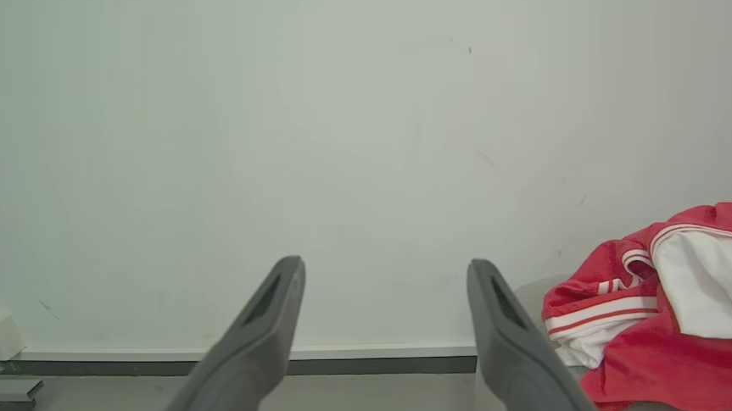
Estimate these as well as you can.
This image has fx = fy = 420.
Query: What's the distance from my viewpoint to the spot at x=643, y=308? Answer in a sentence.
Result: From the lens, the spot at x=643, y=308 is about 31.9 centimetres away.
Query: How much distance separates the camera from the spot at x=253, y=187? Answer in a sentence.
Result: The spot at x=253, y=187 appears at a camera distance of 72.9 centimetres.
Query: What depth would a depth sensor at the camera report for the spot at x=408, y=151? Answer in a sentence.
Result: In camera coordinates, the spot at x=408, y=151 has a depth of 67.3 centimetres.
Query: Is the spot at x=202, y=20 less than 100 centimetres out from the lens? True or false?
Result: True
Query: please estimate depth for the spot at x=461, y=219
Answer in a sentence.
Result: The camera sees the spot at x=461, y=219 at a depth of 69.7 centimetres.
